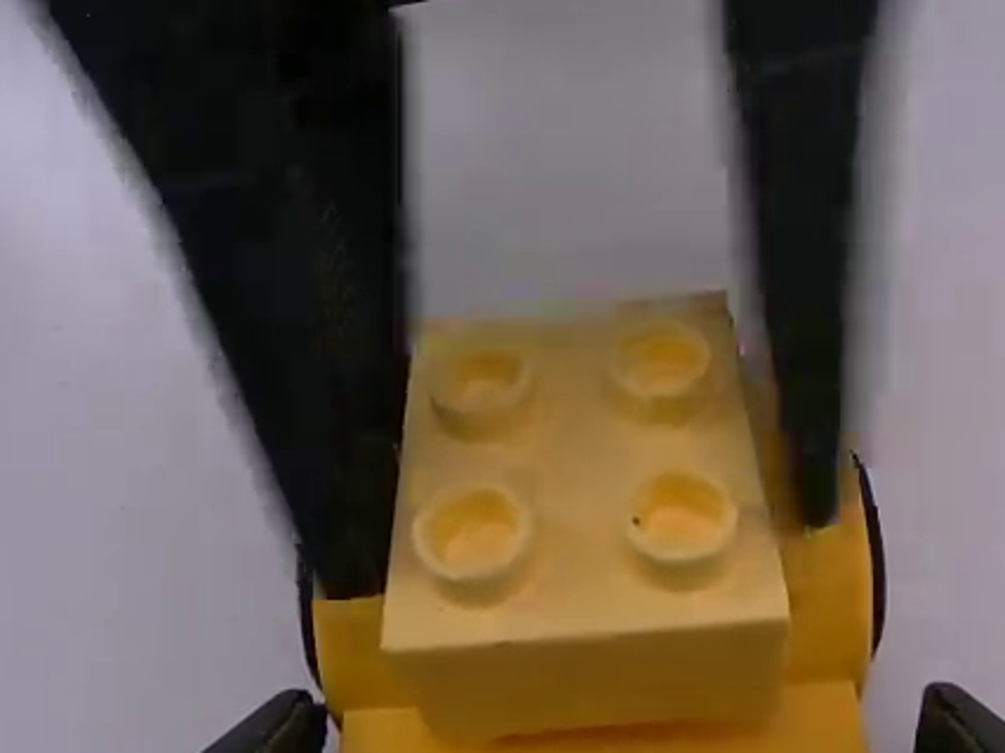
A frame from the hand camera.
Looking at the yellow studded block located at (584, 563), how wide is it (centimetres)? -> 3.2
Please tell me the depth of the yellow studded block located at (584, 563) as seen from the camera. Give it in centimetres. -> 7.7
